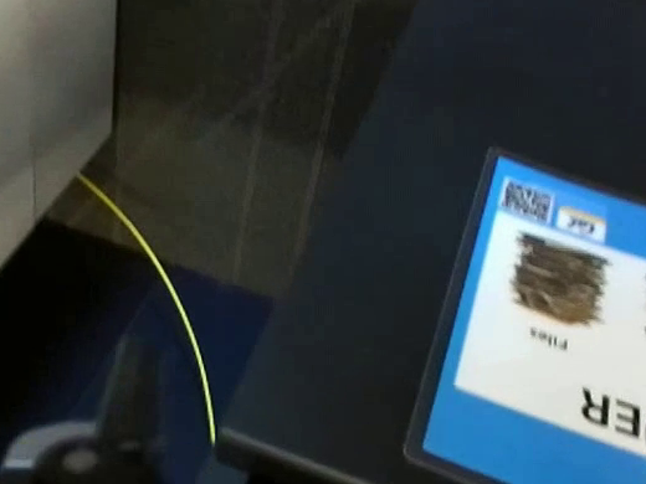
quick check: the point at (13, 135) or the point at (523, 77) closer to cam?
the point at (523, 77)
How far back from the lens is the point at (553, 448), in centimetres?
39.1 centimeters
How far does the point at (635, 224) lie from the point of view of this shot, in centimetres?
51.8 centimeters
